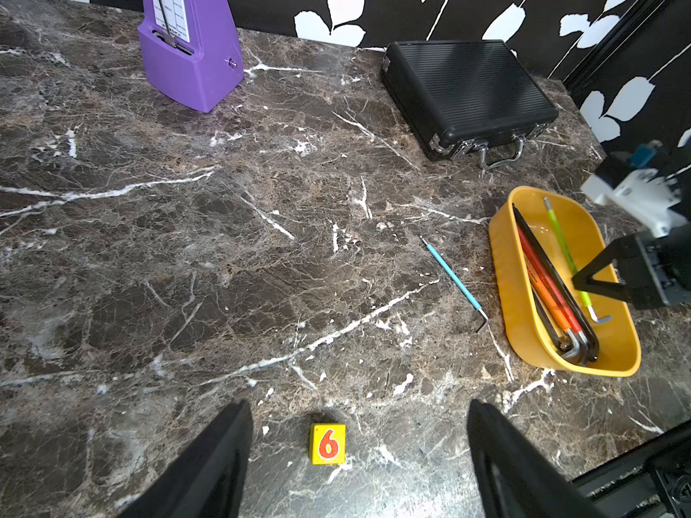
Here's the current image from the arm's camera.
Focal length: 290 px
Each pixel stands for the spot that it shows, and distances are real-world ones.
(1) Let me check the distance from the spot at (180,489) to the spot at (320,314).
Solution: 27.3 centimetres
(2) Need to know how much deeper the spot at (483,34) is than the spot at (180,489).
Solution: 54.2 centimetres
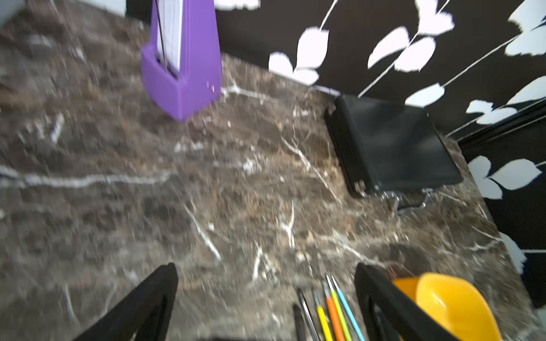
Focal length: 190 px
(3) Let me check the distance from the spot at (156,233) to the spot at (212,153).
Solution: 13.7 centimetres
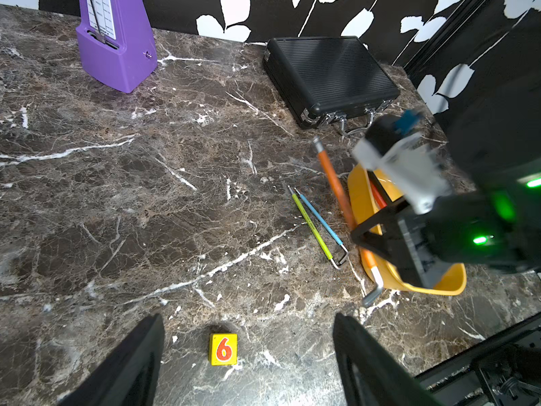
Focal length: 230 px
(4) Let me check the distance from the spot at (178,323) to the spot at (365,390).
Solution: 26.2 centimetres
